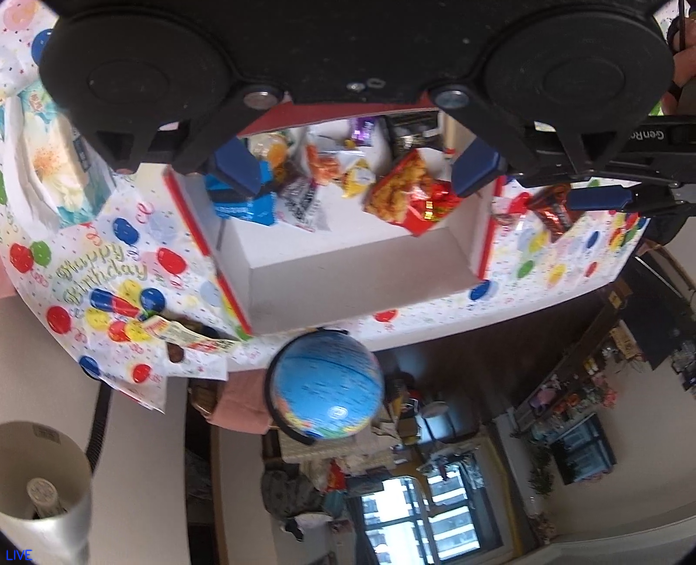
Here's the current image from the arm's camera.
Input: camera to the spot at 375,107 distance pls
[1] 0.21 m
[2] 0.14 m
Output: 1
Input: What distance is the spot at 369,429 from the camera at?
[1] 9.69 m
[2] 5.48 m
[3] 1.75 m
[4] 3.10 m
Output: 3
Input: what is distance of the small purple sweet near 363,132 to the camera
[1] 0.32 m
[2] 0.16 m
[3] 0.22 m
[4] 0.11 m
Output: 1
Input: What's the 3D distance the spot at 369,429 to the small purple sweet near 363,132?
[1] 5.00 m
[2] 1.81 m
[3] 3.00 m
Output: 2
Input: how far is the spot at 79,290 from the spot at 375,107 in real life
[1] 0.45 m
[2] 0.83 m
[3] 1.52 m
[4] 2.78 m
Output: 1
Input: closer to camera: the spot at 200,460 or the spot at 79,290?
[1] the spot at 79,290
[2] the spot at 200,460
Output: 1
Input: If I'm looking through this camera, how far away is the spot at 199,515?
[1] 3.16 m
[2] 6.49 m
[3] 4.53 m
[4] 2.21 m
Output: 1
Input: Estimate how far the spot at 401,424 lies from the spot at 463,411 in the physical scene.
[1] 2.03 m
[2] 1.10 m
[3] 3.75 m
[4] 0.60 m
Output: 2
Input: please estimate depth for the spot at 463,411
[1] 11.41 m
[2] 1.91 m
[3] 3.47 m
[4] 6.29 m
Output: 3
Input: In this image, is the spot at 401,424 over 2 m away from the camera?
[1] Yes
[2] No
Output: 1
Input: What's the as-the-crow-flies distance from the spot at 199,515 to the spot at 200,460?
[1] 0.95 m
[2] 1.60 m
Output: 2
